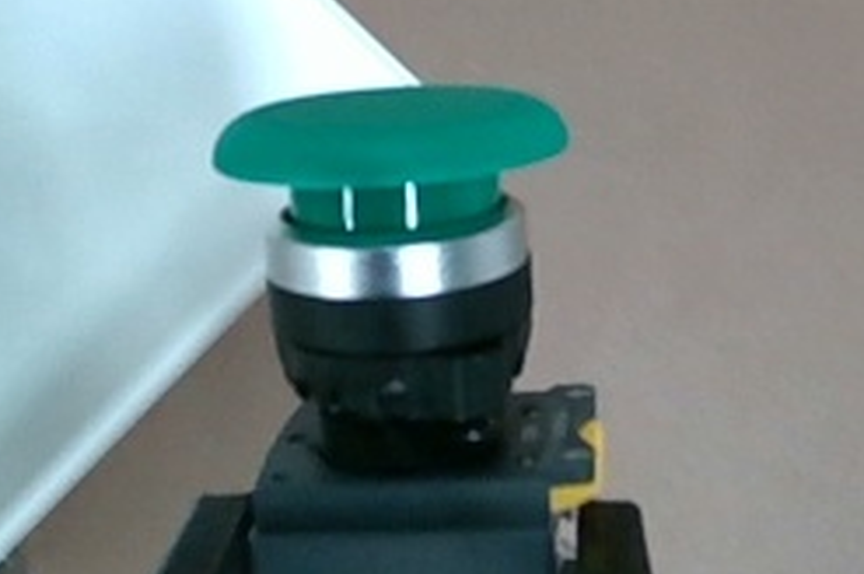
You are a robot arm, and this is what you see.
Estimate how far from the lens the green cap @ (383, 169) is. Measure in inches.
The green cap @ (383, 169) sits about 5 inches away.

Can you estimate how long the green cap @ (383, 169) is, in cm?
Around 3 centimetres, longest side.

